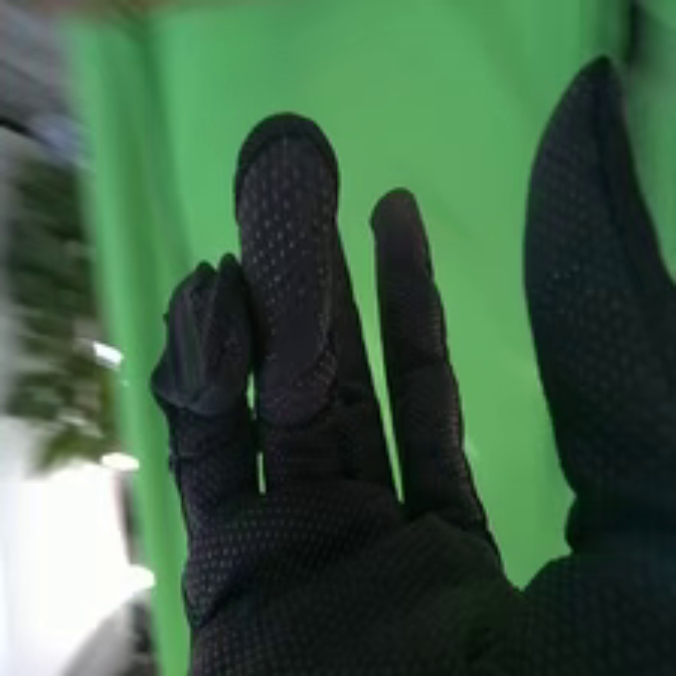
1. From the camera, how far is the point at (x=1, y=276) in feet? Leave out the unit.
7.2
2. What's the z-distance of the point at (x=46, y=327) from the camera in feet? Leave out the unit.
7.5
3. Find the real distance, not the image one, between the point at (x=1, y=276) and the point at (x=46, y=327). Use feet. Leave out the unit.
0.9
4. Camera-to-point at (x=34, y=236) range in feet? Leave out the unit.
7.4
5. distance from the point at (x=34, y=236) to the point at (x=52, y=128) in feet? Leave out the unit.
1.4
